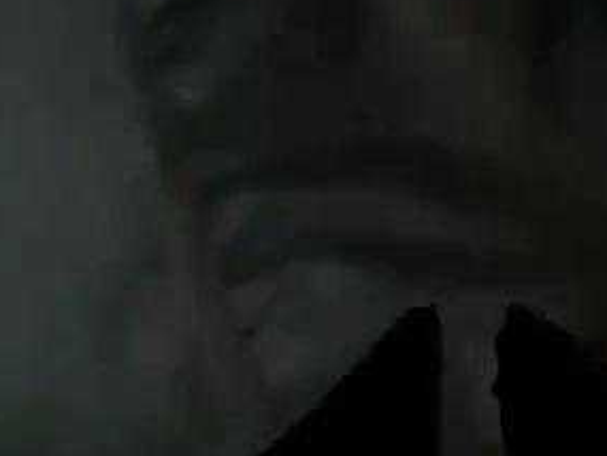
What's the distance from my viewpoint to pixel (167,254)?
about 19.3 centimeters
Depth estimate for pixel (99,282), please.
about 19.2 centimeters
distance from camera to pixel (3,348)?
about 19.0 centimeters
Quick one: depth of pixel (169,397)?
about 18.9 centimeters
